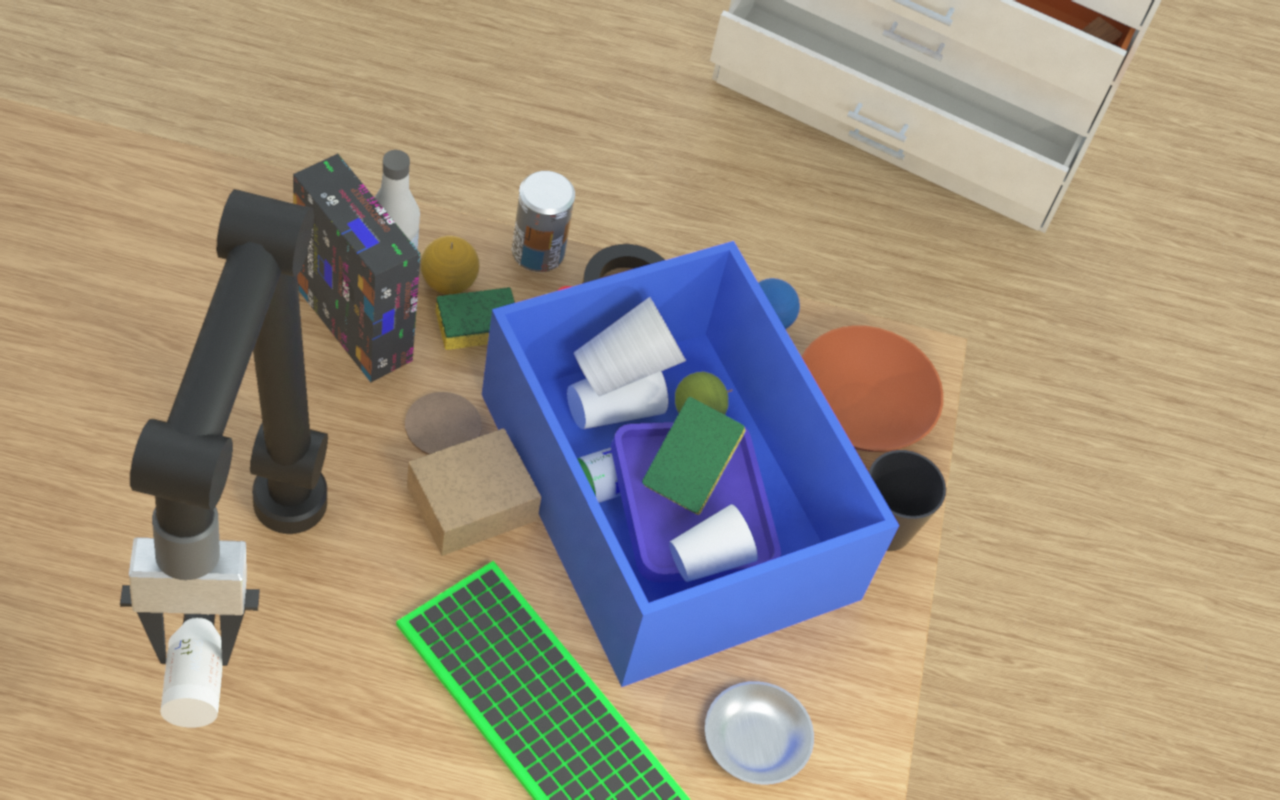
**Tell me the distance from the viewpoint to the coaster at (441, 422). Roughly is fine. Spell it out.**
two hundred twenty-five centimetres

**Is pixel (1227, 125) nearer to the point the photo was taken from than the can at (542, 221)?**
no

**Find out if the box at (358, 268) is farther than 480 centimetres from the camera**
no

